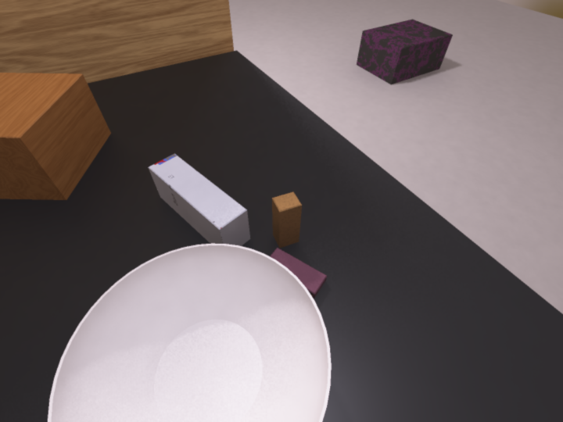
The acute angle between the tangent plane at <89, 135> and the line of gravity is 0°.
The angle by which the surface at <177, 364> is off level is 0°.
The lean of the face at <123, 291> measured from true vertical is 23°.
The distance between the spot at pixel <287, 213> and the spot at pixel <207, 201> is 3 inches.
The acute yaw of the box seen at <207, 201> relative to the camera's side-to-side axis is 44°.
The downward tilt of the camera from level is 48°.
